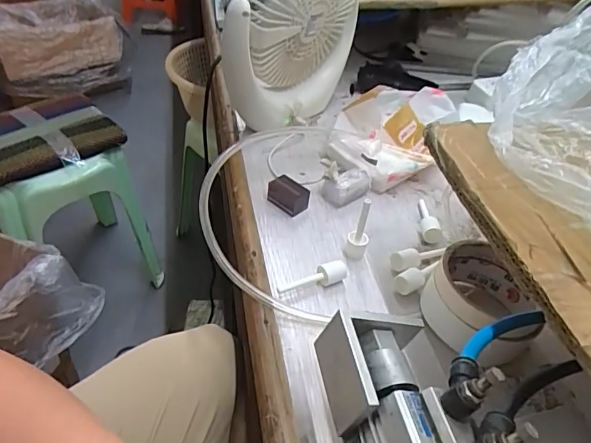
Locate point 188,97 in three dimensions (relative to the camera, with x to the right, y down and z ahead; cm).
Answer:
(-24.2, -28.0, 106.1)

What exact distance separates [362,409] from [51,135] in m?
0.977

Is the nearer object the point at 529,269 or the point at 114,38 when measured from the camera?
the point at 529,269

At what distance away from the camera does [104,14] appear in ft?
6.577

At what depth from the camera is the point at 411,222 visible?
496mm

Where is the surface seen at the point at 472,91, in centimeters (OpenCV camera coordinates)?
(25.4, -18.7, 69.7)

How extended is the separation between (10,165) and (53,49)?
1247mm

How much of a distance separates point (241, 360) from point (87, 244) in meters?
1.154

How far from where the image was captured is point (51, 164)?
93.3 cm

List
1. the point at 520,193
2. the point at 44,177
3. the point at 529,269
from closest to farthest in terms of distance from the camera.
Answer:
the point at 529,269 < the point at 520,193 < the point at 44,177

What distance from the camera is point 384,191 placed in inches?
20.90

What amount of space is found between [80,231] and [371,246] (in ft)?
4.128

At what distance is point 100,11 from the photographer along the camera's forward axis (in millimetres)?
2010

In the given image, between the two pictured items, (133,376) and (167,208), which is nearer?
(133,376)

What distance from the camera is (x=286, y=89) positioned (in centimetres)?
59.7

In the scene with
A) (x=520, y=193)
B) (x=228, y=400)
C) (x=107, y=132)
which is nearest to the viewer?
(x=520, y=193)

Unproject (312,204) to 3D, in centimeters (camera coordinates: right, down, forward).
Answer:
(1.7, -1.8, 50.5)

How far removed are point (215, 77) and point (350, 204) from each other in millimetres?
351

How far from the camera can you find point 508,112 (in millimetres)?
320

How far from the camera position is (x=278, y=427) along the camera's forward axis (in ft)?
1.024

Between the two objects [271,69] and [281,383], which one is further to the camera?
[271,69]

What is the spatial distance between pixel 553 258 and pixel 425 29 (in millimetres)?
674

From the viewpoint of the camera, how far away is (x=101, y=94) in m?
2.023
